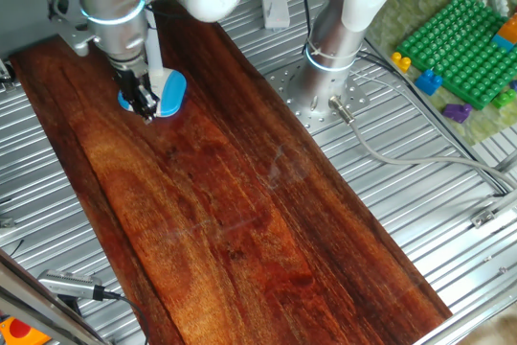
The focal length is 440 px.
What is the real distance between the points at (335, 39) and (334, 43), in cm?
1.1
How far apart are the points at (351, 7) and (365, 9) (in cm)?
3.6
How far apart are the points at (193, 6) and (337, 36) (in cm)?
47.1
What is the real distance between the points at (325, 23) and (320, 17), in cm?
2.9
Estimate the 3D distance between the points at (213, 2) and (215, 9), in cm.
1.5
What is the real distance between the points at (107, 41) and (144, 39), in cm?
6.4
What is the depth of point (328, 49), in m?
1.02
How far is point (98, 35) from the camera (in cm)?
72.9
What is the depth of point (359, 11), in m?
0.91
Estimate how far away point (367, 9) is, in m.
0.91
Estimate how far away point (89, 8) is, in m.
0.68
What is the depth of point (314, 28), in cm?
103.7
